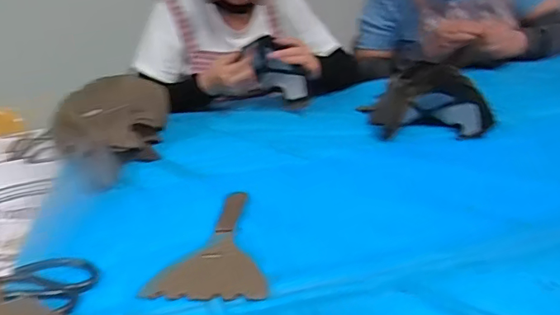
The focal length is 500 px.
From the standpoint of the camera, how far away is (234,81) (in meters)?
0.881

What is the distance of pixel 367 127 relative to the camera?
0.793 metres

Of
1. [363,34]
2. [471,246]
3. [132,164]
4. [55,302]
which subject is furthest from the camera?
[363,34]

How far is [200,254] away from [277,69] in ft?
1.593

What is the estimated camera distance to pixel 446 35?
100.9cm

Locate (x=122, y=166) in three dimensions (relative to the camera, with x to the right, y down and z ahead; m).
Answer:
(-0.232, 0.014, 0.732)

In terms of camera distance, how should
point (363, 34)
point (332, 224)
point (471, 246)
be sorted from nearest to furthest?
point (471, 246)
point (332, 224)
point (363, 34)

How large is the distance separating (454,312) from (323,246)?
5.73 inches

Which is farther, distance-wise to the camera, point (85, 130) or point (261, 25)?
point (261, 25)

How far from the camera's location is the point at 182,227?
0.580 metres

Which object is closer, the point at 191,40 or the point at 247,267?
the point at 247,267

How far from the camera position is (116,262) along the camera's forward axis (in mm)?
524

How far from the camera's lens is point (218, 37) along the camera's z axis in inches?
41.62

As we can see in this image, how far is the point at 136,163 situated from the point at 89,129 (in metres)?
0.089

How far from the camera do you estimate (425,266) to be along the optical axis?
485 millimetres

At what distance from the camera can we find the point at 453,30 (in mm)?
990

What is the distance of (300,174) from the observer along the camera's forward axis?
2.236 ft

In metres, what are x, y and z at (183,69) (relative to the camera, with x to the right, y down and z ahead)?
(-0.204, -0.186, 1.058)

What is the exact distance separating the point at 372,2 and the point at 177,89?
0.492m

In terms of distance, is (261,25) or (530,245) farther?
(261,25)

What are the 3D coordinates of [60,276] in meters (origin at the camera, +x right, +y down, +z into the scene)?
(-0.219, 0.119, 0.491)

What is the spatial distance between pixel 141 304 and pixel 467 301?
0.291m

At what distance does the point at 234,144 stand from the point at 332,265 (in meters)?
0.358
